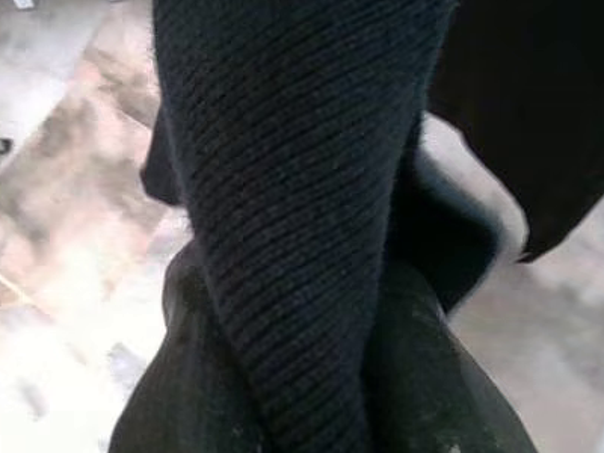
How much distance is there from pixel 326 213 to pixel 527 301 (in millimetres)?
812

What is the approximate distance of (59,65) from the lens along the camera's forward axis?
109.7cm

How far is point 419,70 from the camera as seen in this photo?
0.065m

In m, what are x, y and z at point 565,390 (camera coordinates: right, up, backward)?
(0.313, -0.197, -0.752)

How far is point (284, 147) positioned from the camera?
5.9cm

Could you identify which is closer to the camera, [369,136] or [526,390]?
[369,136]

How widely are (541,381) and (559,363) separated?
1.34 inches

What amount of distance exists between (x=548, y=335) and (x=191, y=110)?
805 mm

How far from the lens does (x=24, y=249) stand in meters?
0.891

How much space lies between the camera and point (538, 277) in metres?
0.828

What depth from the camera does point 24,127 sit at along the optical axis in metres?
1.022

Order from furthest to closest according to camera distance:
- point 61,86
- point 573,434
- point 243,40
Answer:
point 61,86 → point 573,434 → point 243,40

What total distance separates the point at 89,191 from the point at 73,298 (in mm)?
186

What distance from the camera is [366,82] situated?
0.202ft

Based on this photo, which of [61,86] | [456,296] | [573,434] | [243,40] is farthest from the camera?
[61,86]

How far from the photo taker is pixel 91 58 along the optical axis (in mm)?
1100

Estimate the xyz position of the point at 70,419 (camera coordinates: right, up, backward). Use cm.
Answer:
(-29.9, -24.9, -75.9)

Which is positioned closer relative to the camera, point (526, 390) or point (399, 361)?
point (399, 361)

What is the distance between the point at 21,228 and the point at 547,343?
76.2cm

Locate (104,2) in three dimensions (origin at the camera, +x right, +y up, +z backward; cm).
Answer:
(-38.7, 44.0, -117.7)

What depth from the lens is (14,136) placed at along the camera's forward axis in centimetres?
101.3

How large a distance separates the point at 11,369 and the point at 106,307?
15.1cm

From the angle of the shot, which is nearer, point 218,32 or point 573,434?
point 218,32
